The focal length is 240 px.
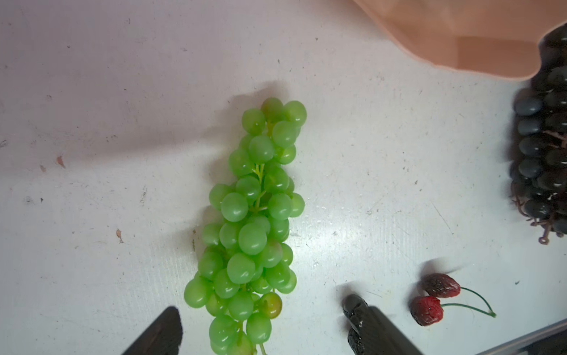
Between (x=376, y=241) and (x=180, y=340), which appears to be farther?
(x=376, y=241)

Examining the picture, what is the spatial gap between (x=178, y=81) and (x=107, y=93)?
4.9 centimetres

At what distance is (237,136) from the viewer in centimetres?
19.4

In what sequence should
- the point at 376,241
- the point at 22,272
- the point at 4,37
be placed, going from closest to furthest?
1. the point at 4,37
2. the point at 22,272
3. the point at 376,241

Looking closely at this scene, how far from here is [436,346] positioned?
288mm

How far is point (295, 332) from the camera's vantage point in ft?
0.778

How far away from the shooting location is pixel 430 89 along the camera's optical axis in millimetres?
234

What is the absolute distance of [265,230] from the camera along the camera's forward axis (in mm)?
168

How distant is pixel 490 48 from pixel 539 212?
16.7 cm

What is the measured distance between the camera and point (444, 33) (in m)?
0.204

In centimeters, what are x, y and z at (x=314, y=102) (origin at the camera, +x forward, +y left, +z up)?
(20.6, -2.5, 5.8)

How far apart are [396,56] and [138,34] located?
206 millimetres

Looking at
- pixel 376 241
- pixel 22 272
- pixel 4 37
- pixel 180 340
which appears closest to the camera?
pixel 180 340

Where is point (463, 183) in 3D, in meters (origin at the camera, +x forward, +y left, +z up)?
(0.261, -0.184, -0.006)

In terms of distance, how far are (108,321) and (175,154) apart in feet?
0.462

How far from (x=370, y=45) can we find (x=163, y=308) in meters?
0.272

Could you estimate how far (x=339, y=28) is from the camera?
203 millimetres

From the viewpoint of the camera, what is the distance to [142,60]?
0.169m

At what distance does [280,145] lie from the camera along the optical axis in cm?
16.6

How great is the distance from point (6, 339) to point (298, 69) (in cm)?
30.0

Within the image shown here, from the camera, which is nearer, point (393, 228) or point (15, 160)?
point (15, 160)

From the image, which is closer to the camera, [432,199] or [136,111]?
[136,111]

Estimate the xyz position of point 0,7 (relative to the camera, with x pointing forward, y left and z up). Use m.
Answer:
(0.145, 0.178, 0.100)
